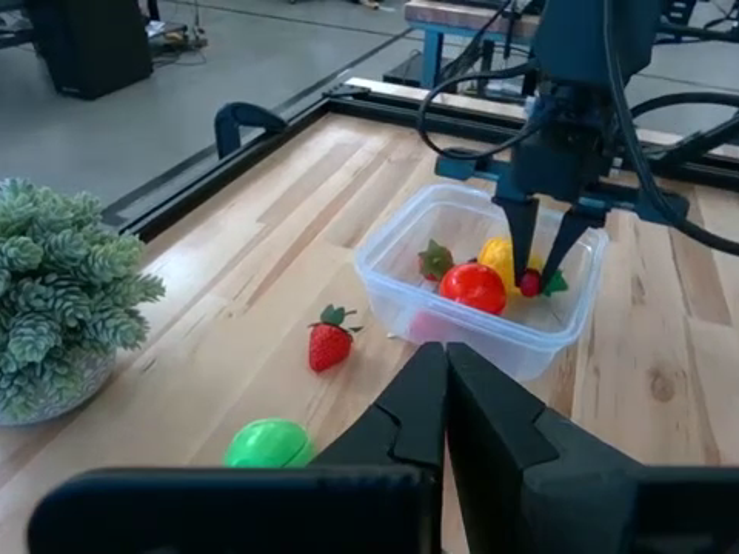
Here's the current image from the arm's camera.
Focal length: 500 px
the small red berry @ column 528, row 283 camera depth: 42 centimeters
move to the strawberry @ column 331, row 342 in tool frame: left by 7 centimeters, down by 11 centimeters, forward by 23 centimeters
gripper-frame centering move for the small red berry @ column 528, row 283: right by 9 centimeters, down by 9 centimeters
